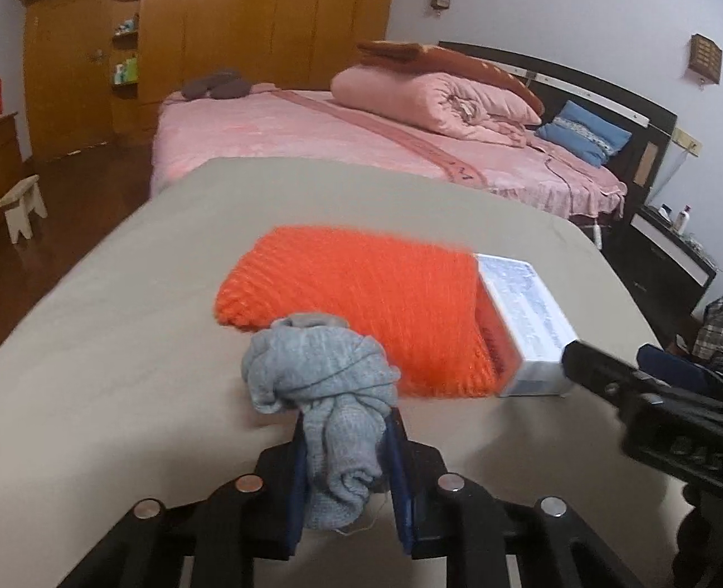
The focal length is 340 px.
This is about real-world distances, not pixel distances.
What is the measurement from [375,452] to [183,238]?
240mm

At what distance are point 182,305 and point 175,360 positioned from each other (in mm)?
45

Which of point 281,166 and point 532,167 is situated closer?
point 281,166

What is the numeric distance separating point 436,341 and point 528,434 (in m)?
0.074

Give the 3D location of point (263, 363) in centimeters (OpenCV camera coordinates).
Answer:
(-3.1, 2.2, 10.3)

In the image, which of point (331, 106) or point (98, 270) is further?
point (331, 106)

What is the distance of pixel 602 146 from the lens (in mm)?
1292

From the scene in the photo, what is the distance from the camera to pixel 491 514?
0.191ft

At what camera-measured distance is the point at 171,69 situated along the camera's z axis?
81.34 inches

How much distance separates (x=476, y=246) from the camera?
1.018 feet

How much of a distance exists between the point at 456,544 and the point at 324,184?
14.42 inches

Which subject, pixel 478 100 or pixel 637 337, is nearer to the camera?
pixel 637 337

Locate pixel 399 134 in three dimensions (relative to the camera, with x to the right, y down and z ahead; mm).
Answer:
(115, -476, 936)

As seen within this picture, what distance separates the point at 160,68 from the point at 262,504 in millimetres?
3199

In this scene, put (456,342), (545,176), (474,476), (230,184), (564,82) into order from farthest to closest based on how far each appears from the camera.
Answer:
(564,82)
(545,176)
(230,184)
(456,342)
(474,476)

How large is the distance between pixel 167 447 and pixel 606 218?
69.04 inches

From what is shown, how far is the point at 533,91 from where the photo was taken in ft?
5.522

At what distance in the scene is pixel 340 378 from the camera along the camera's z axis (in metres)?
0.103

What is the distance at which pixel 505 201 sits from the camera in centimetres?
43.5

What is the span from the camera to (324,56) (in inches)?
104.64

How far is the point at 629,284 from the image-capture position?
1.230 meters

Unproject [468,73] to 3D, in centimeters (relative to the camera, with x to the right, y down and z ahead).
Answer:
(37.2, -77.3, 96.3)

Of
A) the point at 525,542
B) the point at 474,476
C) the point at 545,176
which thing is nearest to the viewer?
the point at 525,542
